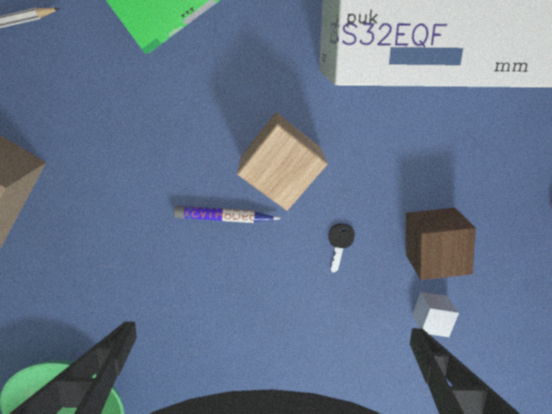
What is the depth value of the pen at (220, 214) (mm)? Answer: 386 mm
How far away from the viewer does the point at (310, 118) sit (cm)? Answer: 36.6 cm
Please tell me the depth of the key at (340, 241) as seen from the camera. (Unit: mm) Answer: 406 mm
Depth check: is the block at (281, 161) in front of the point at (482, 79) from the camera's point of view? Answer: No
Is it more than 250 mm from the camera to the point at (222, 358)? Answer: Yes
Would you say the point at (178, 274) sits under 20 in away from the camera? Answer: Yes
